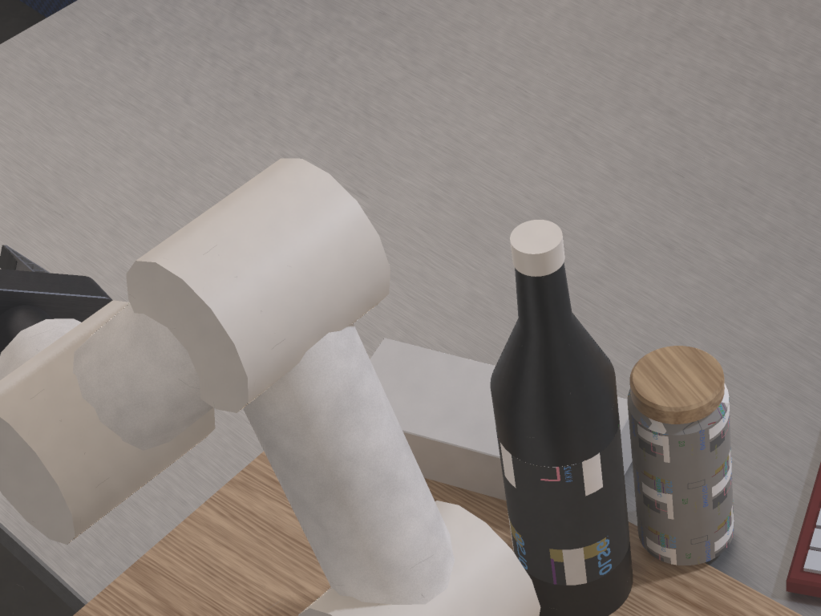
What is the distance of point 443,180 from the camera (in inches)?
69.41

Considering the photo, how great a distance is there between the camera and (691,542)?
1410 millimetres

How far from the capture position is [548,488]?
1322 millimetres

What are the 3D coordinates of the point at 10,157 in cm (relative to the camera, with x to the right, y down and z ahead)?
(-34.3, -12.9, 186.1)

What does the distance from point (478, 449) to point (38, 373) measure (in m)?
0.368

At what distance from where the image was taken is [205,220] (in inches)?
45.73

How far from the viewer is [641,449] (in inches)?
53.96

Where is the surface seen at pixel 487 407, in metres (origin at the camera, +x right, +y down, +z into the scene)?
(0.054, 0.069, 1.503)

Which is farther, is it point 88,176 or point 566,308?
point 88,176

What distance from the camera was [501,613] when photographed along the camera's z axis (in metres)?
1.259

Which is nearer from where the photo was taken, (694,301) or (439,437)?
(439,437)

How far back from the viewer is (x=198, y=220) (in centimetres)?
116.7

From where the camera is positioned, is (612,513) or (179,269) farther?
(612,513)

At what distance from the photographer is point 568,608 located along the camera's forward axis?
55.01 inches

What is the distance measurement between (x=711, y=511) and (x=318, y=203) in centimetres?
38.6

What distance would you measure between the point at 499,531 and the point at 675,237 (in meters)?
0.322

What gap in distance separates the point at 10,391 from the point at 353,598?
22.8 centimetres
